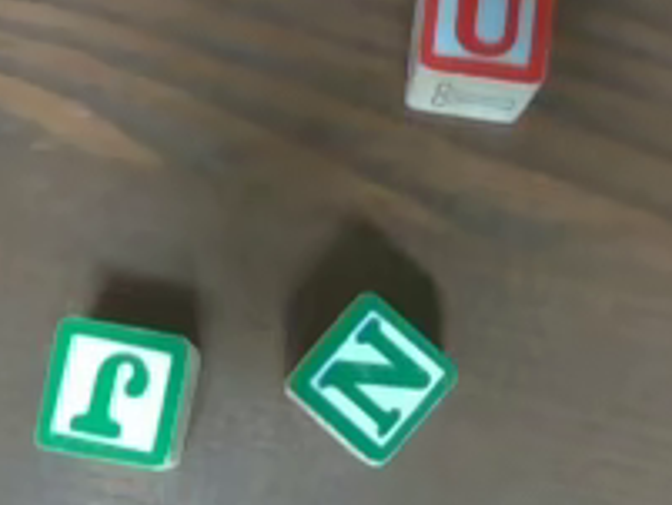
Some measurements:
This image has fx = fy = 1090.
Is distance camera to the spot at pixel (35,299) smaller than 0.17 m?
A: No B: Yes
A

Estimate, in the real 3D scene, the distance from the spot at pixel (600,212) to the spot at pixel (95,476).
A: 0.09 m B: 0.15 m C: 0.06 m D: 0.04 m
B

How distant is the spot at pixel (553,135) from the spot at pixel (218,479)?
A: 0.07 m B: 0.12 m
B

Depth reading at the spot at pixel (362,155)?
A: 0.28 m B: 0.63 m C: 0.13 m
A

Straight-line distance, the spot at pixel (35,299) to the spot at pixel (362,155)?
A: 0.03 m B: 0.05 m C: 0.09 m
C

